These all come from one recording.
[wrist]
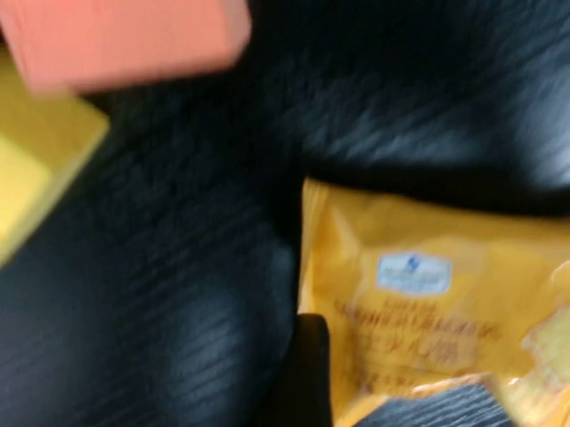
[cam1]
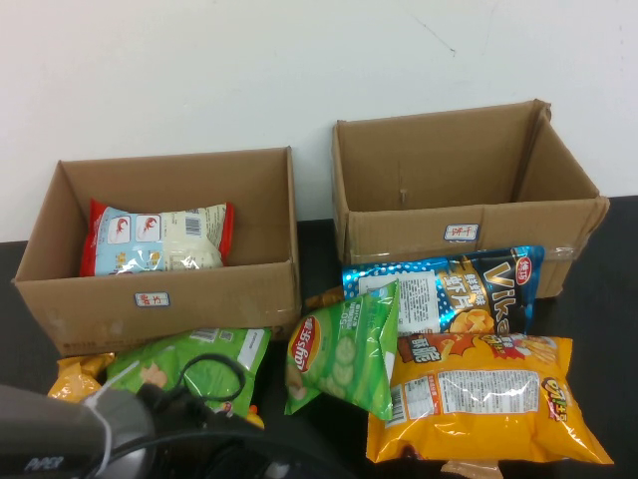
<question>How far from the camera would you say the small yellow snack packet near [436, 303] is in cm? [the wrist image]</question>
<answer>11</answer>
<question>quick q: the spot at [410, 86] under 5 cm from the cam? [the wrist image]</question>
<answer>No.</answer>
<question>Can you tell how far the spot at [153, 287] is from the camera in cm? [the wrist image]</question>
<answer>15</answer>
